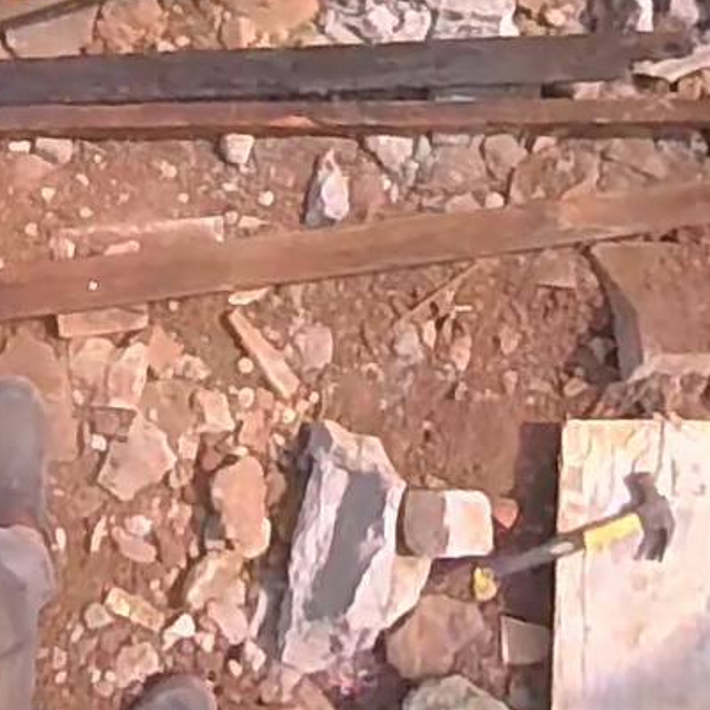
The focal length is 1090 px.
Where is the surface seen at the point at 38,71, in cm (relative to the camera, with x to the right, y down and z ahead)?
(-39.1, -35.0, 129.7)

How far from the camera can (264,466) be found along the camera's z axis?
1.338 meters

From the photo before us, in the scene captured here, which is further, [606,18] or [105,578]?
[606,18]

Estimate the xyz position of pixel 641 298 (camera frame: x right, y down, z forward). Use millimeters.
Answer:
(359, -74, 1429)

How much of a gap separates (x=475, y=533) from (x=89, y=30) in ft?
2.629

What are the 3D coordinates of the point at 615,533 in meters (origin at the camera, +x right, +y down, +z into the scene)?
(0.310, 0.213, 1.385)

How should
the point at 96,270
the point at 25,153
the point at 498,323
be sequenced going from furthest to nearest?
the point at 498,323, the point at 25,153, the point at 96,270

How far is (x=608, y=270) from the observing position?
144.9cm

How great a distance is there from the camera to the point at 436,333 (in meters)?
1.411

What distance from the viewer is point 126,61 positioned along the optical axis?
4.299 feet

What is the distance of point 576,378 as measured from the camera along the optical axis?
1485 mm

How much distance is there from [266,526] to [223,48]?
60.9 cm

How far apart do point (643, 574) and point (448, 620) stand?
242 millimetres

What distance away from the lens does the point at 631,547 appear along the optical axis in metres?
1.388

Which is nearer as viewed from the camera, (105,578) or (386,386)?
(105,578)

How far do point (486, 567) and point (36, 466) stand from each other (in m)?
0.569

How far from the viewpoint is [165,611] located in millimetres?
1274

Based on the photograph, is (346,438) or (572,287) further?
(572,287)

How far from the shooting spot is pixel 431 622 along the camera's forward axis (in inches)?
56.10

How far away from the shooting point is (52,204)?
1.291 metres

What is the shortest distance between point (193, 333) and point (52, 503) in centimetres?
25.8

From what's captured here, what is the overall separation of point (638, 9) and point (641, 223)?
1.189 feet

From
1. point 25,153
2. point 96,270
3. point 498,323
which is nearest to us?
point 96,270
